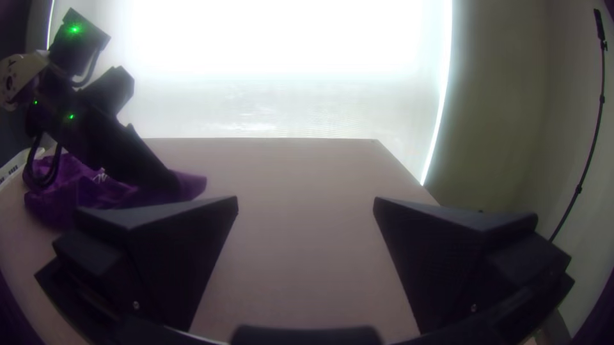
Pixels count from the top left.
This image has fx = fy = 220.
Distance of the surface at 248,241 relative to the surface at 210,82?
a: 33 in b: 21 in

b

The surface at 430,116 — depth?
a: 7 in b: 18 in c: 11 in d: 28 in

d

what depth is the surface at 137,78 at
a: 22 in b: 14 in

a

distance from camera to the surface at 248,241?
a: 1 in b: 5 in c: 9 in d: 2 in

c

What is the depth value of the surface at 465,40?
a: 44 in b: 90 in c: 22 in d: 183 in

c

